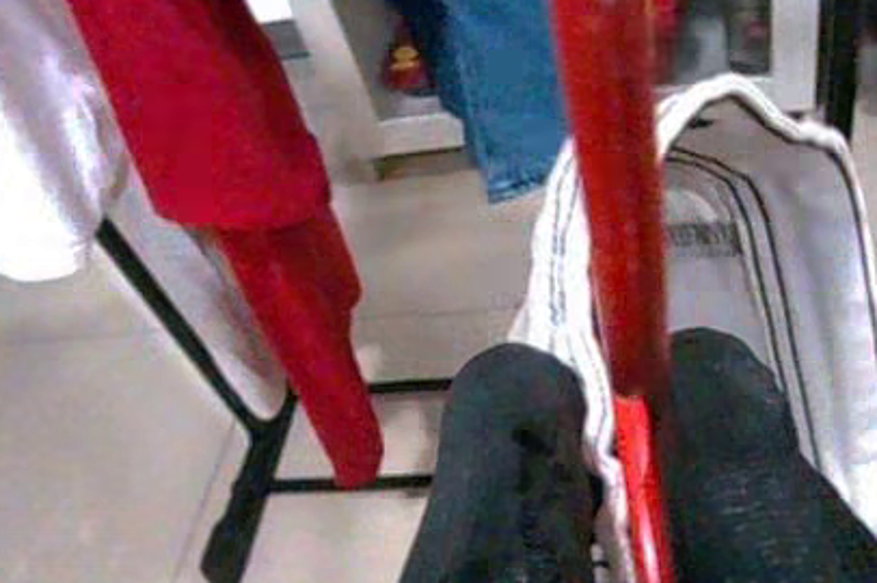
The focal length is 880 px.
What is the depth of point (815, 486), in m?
0.068
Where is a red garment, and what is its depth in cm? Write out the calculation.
Pixel: (195, 165)
Edges: (139, 166), (292, 97)
Size in pixels = sqrt((292 - 139)^2 + (166 - 97)^2) = 168 px
Actual size ≈ 10.8 cm
Depth = focal length * actual size / size in pixels = 880 * 10.8 / 168 = 56.6 cm
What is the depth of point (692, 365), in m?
0.081
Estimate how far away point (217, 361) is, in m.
0.948
